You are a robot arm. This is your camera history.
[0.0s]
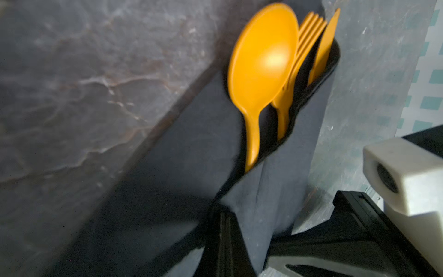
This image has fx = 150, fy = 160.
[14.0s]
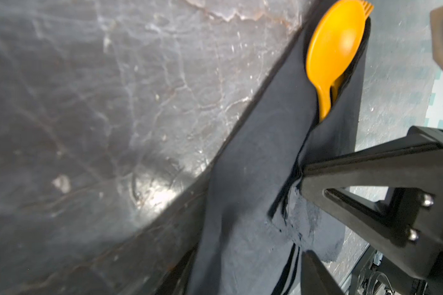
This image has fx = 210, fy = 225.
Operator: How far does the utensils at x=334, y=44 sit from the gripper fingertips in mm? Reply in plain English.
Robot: Looks like 118 millimeters.
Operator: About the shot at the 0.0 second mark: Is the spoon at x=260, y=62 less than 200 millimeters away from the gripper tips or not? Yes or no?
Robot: Yes.
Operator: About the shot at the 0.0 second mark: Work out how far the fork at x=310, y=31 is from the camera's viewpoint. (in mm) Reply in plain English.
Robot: It's about 90 millimeters away.
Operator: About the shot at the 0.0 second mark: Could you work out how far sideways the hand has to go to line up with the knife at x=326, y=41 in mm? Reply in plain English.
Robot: 68 millimeters to the right, roughly.
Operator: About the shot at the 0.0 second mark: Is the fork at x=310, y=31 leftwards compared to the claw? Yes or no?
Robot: No.
